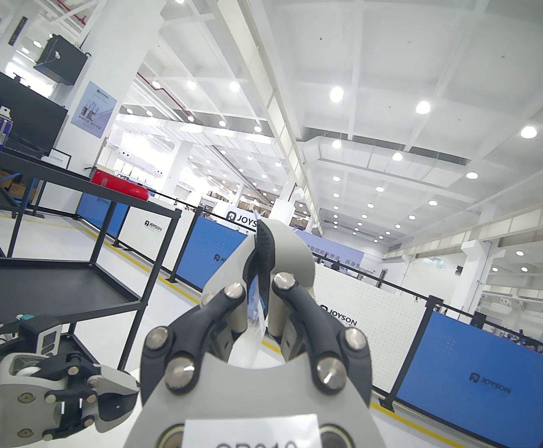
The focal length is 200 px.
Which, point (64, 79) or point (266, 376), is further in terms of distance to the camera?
point (64, 79)

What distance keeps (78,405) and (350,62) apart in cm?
450.3

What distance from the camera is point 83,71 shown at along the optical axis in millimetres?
2811

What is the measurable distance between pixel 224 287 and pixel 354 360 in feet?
0.173

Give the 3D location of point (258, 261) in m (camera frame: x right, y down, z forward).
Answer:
(-0.004, 0.022, 0.112)

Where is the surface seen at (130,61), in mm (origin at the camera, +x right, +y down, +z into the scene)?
(-2169, -2561, 3112)

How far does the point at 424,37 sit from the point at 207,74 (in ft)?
12.473

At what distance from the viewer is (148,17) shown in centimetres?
304.6

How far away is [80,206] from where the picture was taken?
348.2cm

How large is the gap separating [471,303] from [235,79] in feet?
23.811

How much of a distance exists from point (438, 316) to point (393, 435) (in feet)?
3.437

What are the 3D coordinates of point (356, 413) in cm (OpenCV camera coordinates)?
(2.3, 4.9, 5.0)

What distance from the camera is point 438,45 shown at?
2.587m

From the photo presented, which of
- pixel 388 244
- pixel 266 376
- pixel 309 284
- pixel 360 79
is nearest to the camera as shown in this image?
pixel 266 376

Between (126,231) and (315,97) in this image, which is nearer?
(126,231)

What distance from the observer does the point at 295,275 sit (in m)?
0.096

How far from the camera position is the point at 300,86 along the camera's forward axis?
4033 mm

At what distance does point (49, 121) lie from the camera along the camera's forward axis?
2546mm

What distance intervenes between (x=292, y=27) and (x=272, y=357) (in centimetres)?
464.2

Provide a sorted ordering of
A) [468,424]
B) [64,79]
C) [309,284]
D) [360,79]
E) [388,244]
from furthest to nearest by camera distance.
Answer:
[388,244] → [360,79] → [64,79] → [468,424] → [309,284]

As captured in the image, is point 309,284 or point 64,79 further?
point 64,79

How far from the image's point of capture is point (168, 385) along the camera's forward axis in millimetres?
54

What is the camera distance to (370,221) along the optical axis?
7.228m
